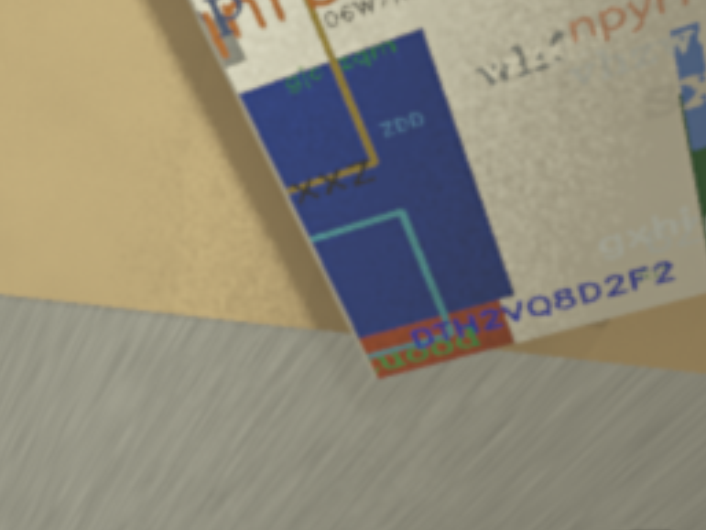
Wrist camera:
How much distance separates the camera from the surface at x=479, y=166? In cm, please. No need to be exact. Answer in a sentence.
Its depth is about 20cm.
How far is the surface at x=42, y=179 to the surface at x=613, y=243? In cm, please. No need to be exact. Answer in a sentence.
I get 12cm.
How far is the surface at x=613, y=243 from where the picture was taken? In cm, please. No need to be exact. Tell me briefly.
Around 21cm.
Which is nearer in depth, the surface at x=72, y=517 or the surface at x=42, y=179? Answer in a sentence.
The surface at x=42, y=179 is nearer.
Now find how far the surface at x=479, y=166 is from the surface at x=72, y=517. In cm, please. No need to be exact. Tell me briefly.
~16cm
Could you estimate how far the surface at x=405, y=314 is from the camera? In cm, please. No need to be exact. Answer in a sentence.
Its depth is about 22cm.
